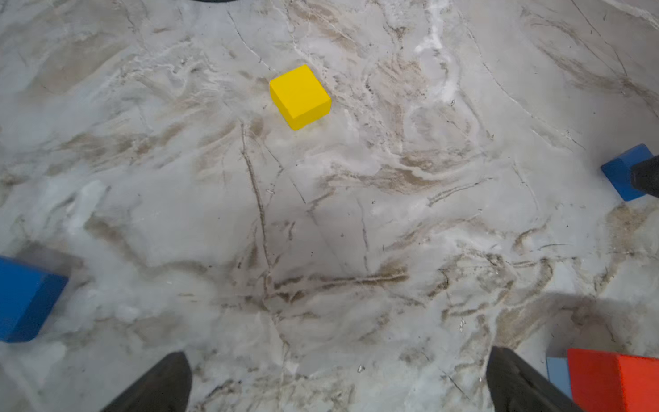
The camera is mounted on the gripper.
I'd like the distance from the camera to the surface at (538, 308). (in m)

0.185 m

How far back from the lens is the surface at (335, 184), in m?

0.195 m

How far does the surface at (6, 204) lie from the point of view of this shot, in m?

0.171 m

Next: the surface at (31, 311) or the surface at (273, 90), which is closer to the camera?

The surface at (31, 311)

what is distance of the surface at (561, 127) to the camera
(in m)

0.229 m

